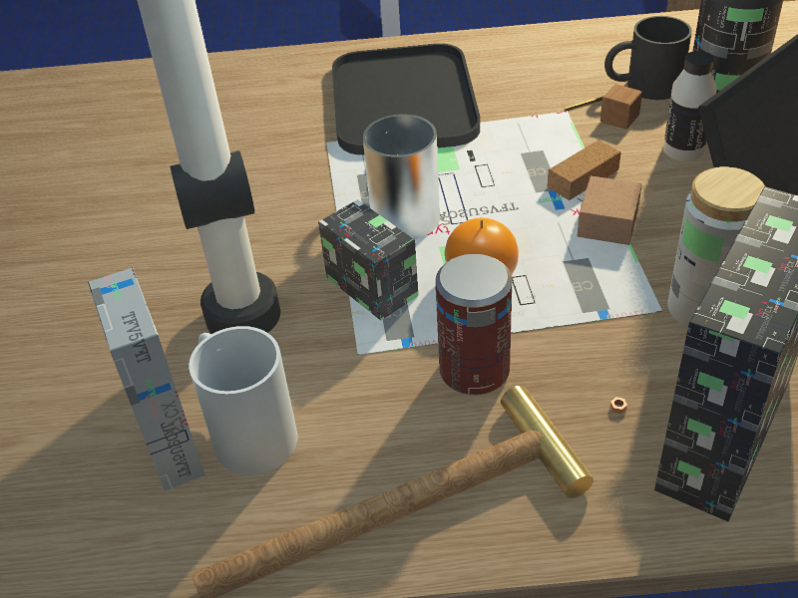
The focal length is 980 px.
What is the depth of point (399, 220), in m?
1.046
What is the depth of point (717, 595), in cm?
170.5
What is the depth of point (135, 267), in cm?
106.2
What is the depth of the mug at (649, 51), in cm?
120.0
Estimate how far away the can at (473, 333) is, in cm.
91.7
